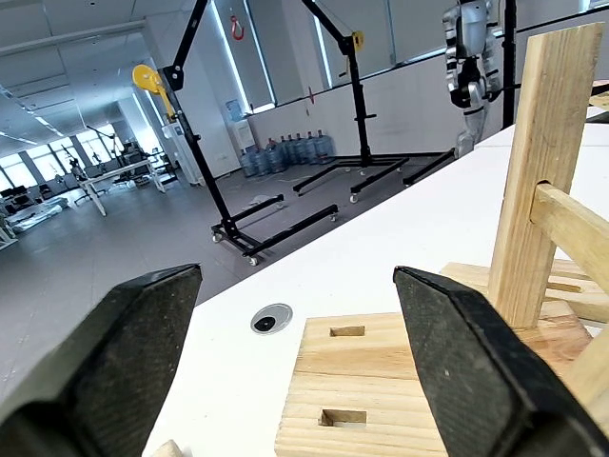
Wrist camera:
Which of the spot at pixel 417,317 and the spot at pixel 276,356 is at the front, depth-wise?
spot at pixel 417,317
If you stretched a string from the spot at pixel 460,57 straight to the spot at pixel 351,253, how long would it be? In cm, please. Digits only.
159.2
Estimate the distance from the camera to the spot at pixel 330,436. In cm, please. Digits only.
21.2
